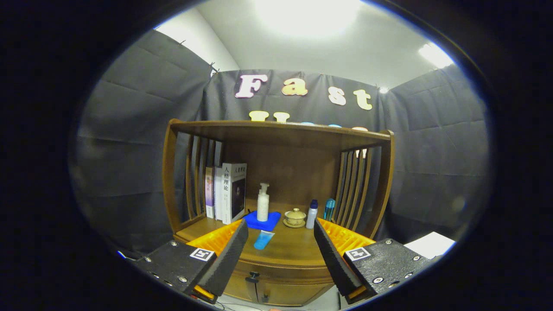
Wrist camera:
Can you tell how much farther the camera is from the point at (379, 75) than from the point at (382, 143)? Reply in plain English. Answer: By about 1.122m.
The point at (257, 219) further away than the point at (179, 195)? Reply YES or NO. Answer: NO
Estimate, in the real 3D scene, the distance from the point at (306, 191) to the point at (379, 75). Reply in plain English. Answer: Around 2.431m.
